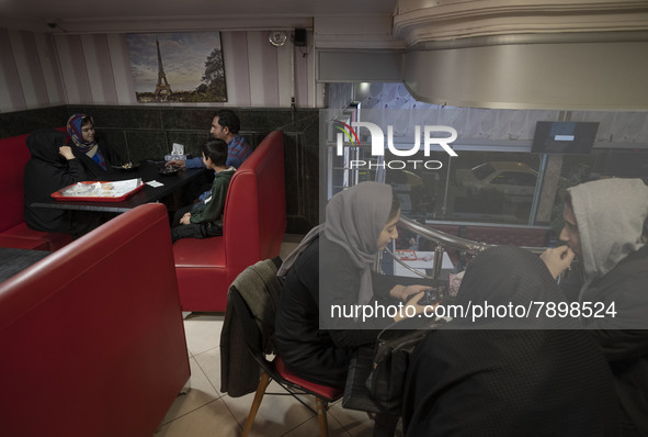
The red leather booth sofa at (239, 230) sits 2.53 m from the camera.
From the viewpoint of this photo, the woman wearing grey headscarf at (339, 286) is 1.56 m away.
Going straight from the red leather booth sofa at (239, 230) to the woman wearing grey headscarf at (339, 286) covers 1.12 m.
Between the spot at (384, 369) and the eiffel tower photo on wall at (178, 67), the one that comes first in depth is the spot at (384, 369).
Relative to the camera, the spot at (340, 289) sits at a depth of 1.57 m.
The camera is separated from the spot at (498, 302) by 1.22 m.
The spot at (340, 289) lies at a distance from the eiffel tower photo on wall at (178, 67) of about 2.81 m.
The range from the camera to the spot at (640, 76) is 1.55 m.
